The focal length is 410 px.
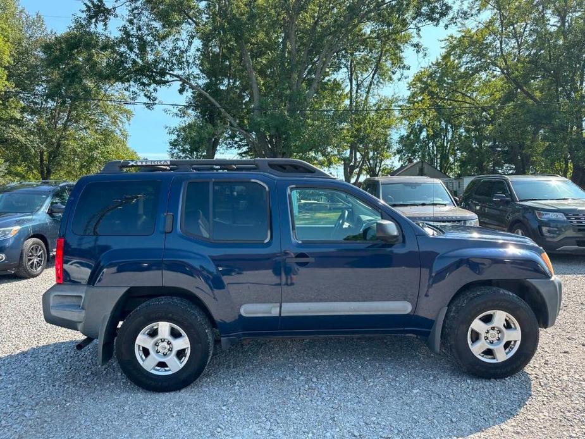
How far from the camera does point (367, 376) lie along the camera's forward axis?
3.71 meters

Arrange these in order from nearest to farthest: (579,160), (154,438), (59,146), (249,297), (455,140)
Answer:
(154,438) < (249,297) < (579,160) < (59,146) < (455,140)

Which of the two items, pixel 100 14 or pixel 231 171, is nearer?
pixel 231 171

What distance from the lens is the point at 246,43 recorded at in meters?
23.8

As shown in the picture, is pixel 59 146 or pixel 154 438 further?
pixel 59 146

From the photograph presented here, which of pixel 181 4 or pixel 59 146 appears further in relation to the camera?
pixel 59 146

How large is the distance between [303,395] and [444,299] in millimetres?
1447

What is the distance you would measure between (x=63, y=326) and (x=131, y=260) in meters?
0.88

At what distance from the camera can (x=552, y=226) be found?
8.14 meters

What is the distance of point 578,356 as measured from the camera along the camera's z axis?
402 centimetres

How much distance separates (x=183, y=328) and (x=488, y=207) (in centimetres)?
895

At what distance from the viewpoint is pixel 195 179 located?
12.0 feet

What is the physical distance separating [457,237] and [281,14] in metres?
22.2

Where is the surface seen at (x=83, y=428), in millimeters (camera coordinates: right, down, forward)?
(-1506, 1508, 2984)

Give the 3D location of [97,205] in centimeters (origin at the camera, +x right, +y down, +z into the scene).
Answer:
(-170, -12, 360)

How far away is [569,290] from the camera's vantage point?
6.36 metres

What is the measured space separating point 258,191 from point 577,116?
23.0m

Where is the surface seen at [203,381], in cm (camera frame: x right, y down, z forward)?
(-79, 144, 367)

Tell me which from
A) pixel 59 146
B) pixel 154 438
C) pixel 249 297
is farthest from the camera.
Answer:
pixel 59 146

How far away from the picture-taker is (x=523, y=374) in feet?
12.1

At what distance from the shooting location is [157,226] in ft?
11.6

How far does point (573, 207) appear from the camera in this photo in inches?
321

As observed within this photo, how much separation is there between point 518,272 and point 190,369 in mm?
2957
